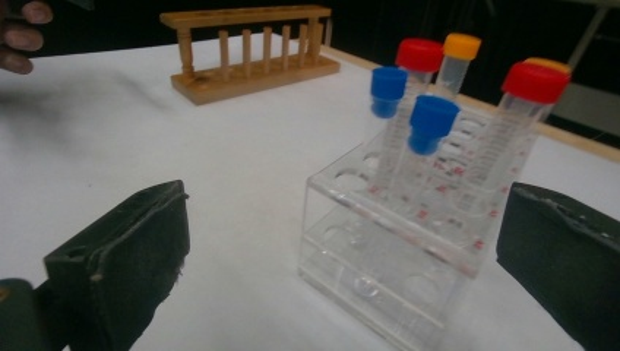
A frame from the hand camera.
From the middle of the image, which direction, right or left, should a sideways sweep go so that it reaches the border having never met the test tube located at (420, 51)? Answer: left
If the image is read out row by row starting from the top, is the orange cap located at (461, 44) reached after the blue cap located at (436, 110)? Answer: no
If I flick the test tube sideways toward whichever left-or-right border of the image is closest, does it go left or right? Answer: right
